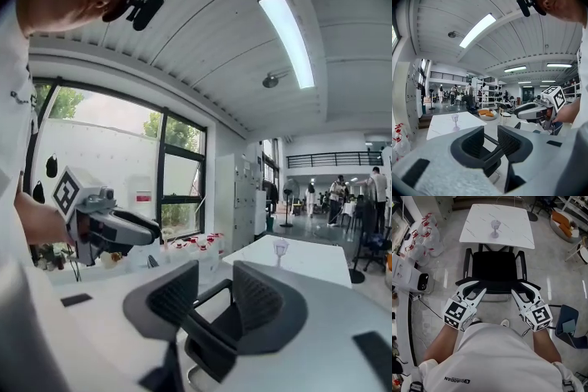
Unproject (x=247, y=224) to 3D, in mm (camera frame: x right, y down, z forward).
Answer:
(987, 551, 2249)

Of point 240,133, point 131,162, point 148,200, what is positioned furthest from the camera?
point 240,133

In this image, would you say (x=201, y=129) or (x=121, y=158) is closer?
(x=121, y=158)

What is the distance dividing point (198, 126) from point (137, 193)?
6.297 feet

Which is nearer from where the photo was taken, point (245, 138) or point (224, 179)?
point (224, 179)

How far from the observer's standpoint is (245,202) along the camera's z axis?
84.43 inches

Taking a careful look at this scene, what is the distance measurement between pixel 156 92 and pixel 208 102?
3.144 ft

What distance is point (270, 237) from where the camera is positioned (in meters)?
1.034

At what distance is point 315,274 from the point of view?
1.314 feet

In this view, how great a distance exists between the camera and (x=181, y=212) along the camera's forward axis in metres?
2.323

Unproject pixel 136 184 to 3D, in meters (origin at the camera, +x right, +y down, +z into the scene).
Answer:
(-0.591, -0.116, 1.219)

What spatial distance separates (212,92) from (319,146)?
4640 mm

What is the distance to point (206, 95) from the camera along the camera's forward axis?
187.4cm

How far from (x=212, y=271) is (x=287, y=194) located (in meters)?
3.085

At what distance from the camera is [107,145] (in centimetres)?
144.8

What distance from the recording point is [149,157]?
6.028 feet

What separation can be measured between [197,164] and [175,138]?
645 millimetres

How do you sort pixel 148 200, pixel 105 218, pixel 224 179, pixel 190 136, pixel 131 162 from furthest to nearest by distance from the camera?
1. pixel 190 136
2. pixel 224 179
3. pixel 131 162
4. pixel 148 200
5. pixel 105 218

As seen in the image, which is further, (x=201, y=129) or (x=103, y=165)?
(x=201, y=129)

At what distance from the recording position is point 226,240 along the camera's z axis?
205.0 centimetres

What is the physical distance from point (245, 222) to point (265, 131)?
2.275 meters

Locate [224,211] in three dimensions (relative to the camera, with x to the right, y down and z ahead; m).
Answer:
(0.480, 0.257, 2.086)

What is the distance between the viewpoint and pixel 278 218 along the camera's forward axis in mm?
3952
